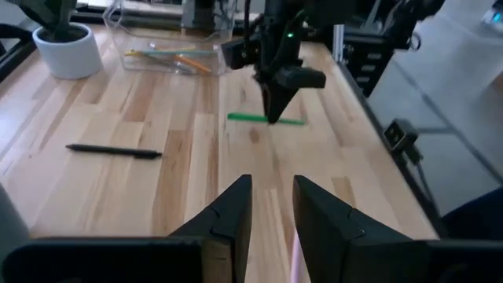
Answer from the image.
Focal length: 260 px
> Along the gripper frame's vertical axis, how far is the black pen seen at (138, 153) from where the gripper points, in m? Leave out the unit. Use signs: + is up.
-0.095
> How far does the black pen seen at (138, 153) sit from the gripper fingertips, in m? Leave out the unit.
0.343
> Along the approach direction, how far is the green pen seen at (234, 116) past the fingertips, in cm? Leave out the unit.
38.2
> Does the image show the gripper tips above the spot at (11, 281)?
yes
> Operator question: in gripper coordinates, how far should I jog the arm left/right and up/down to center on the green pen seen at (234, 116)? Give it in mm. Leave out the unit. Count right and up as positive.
[-48, -64]
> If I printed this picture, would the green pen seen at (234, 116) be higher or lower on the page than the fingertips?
higher
